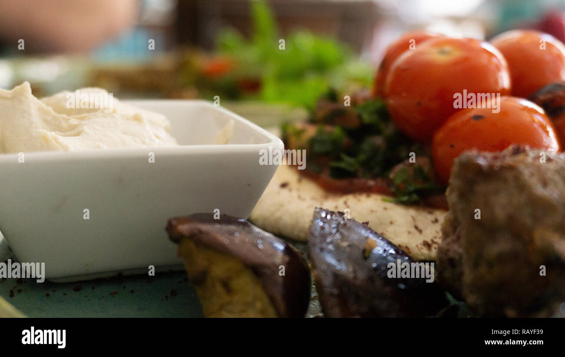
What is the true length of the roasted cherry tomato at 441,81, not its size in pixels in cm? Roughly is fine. 4 cm
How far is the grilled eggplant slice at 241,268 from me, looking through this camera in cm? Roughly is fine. 16 cm
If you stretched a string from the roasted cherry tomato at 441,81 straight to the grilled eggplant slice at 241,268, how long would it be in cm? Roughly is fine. 10 cm
